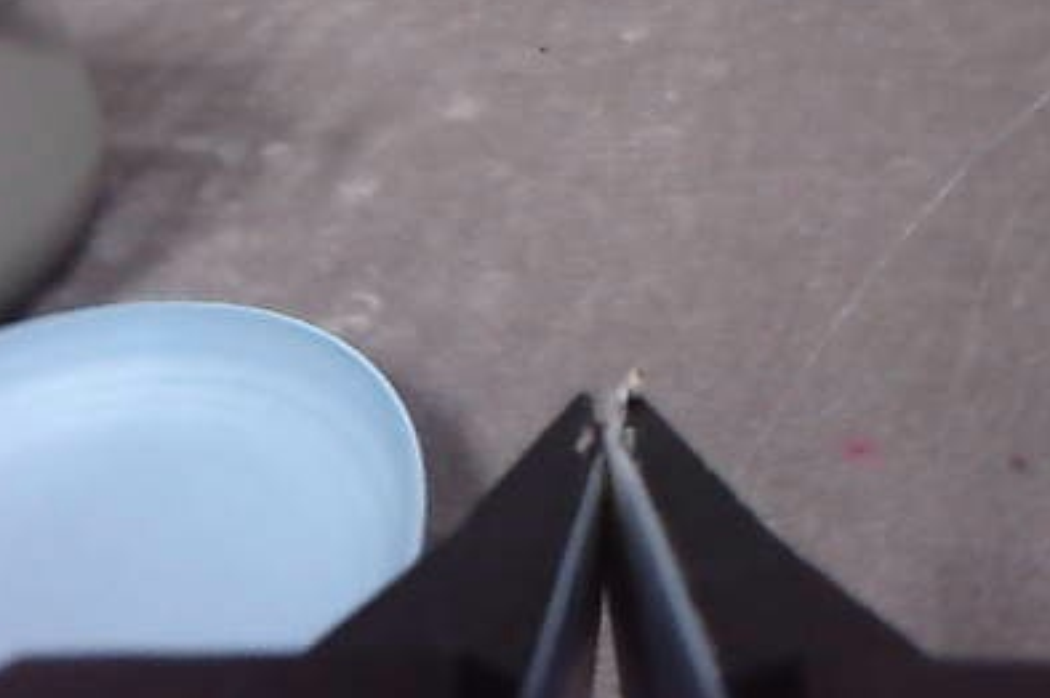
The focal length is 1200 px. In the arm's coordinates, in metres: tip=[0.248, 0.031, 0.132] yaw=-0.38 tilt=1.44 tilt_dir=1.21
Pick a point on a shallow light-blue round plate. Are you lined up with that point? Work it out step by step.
Shallow light-blue round plate: pixel (57, 491)
Where the gripper would land if lowered straight down: below the picture
Offset right in the picture: about -0.158 m
Offset up in the picture: about 0.136 m
Picture right, in the arm's axes = (cos(yaw), sin(yaw)) = (cos(-0.38), sin(-0.38)) = (0.929, -0.371)
Picture up, in the arm's axes = (-sin(yaw), cos(yaw)) = (0.371, 0.929)
Move = offset right * picture right + offset up * picture up = -0.158 * (0.929, -0.371) + 0.136 * (0.371, 0.929) = (-0.096, 0.185) m
New position = tip + move = (0.248, 0.031) + (-0.096, 0.185) = (0.152, 0.216) m
Length of the move = sqrt((-0.096)^2 + 0.185^2) = 0.208 m
Lined up (within 0.02 m)? 0.208 >= 0.02, so no
